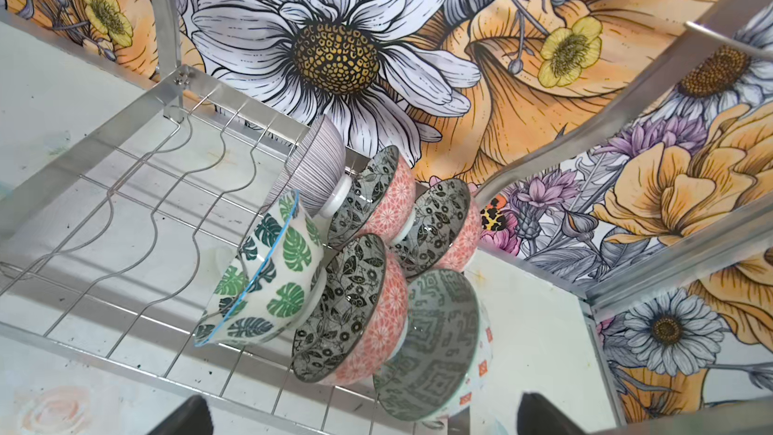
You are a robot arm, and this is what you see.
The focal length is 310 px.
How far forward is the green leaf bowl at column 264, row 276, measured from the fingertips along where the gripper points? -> 9 cm
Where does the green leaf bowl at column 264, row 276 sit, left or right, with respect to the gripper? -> left
